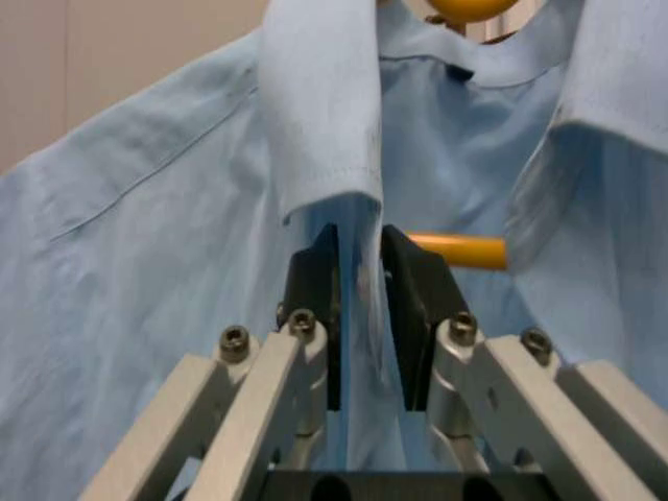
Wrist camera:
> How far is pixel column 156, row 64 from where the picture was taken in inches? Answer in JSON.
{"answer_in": 19.6}
